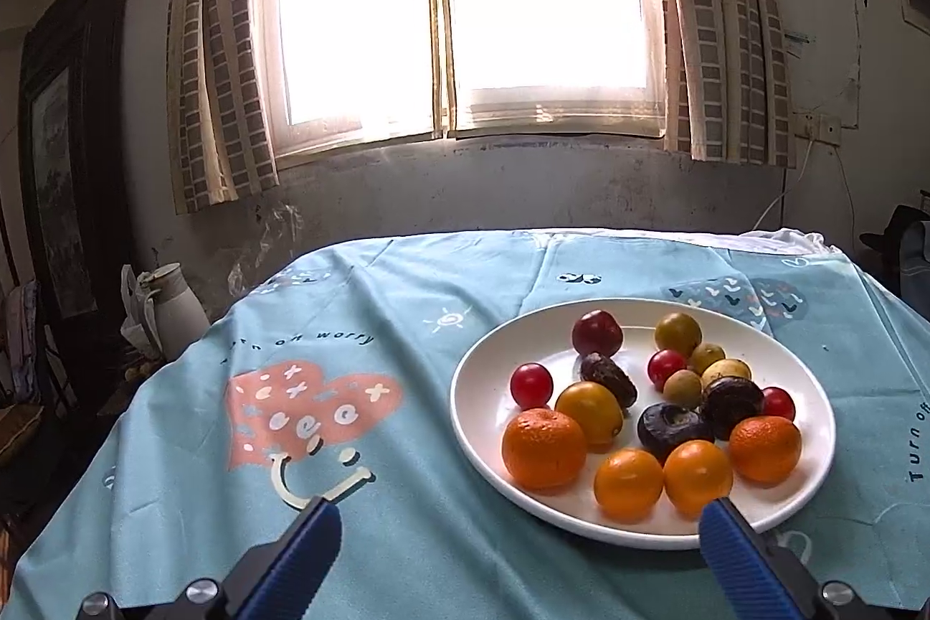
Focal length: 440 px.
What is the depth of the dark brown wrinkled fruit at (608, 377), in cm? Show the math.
Real size ≈ 4.4 cm
Endpoints: (583, 359), (636, 398)
Apparent size = √((636 − 583)² + (398 − 359)²) = 66 px
Depth = focal length × real size ÷ apparent size = 440 × 4.4 ÷ 66 = 29.3 cm
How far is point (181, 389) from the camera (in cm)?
31.4
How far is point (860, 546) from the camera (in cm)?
18.1
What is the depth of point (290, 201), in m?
1.037
